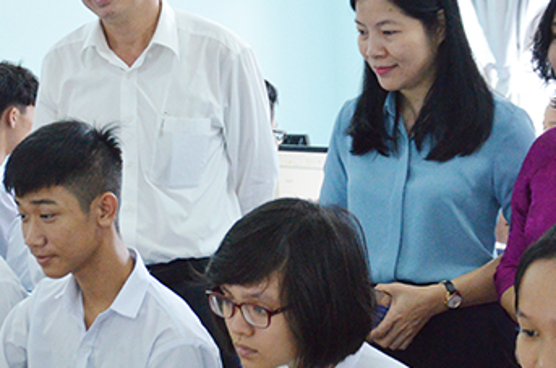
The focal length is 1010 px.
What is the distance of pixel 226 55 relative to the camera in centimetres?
252

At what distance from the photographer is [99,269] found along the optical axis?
1.89 m

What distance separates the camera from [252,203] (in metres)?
2.64

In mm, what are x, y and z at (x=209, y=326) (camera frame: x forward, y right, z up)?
(2436, -165, -344)

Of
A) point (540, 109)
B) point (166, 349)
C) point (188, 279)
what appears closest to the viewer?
point (166, 349)

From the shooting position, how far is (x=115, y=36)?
98.0 inches

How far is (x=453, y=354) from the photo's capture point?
1.94 meters

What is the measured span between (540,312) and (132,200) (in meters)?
1.28

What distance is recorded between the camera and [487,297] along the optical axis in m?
1.92

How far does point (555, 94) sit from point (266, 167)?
0.80 m

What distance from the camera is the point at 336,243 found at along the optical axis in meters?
1.50

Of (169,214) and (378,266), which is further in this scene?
(169,214)

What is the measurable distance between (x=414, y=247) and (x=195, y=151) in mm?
715

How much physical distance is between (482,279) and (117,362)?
0.69 meters

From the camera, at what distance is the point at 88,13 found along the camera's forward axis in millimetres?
4588

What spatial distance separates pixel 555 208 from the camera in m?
1.78

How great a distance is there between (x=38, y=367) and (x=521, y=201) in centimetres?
96

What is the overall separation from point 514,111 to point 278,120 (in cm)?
391

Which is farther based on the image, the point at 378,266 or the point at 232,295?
the point at 378,266

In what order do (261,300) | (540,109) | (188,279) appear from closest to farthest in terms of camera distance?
(261,300) < (188,279) < (540,109)

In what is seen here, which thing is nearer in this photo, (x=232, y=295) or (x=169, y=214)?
(x=232, y=295)

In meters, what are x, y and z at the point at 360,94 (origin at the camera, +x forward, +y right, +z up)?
(2.08, 0.17, 0.18)

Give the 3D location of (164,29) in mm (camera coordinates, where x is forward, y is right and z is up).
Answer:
(2467, -280, 382)
